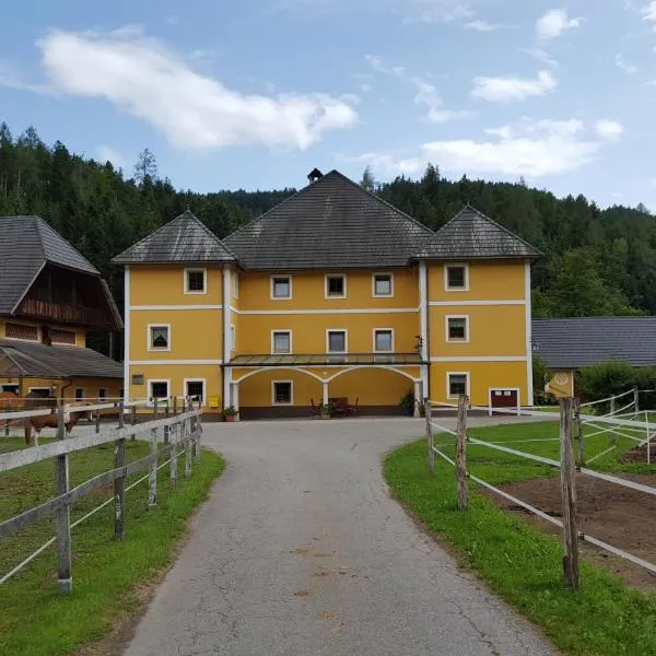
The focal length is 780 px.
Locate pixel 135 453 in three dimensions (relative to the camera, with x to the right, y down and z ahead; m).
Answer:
(-4.78, 3.10, 19.30)

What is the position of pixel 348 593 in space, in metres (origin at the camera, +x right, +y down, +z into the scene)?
(0.16, 2.11, 6.19)

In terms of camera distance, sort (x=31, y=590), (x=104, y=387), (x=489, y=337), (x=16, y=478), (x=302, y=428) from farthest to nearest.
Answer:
1. (x=104, y=387)
2. (x=489, y=337)
3. (x=302, y=428)
4. (x=16, y=478)
5. (x=31, y=590)

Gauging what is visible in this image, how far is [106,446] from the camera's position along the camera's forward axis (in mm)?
21406

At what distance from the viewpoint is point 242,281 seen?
40562 millimetres

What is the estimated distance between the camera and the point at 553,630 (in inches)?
201

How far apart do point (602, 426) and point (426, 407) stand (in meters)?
10.7

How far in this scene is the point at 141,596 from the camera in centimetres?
617

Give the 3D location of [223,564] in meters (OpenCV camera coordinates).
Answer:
(-0.98, 2.21, 7.29)

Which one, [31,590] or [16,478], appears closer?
[31,590]

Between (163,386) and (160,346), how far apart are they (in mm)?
1980

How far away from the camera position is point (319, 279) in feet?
132

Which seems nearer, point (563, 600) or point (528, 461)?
point (563, 600)

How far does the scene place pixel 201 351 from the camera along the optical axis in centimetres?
3775

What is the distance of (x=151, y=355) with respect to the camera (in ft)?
124

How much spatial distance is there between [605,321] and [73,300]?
33723 millimetres

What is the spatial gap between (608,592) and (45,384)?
35.9 m

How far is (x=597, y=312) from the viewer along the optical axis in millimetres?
78000

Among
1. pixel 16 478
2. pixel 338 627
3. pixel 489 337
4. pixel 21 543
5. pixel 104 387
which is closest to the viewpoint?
pixel 338 627

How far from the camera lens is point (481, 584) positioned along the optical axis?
6.47 meters

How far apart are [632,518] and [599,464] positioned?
6120 millimetres

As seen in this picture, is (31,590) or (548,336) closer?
(31,590)

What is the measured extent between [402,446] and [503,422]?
1140 centimetres
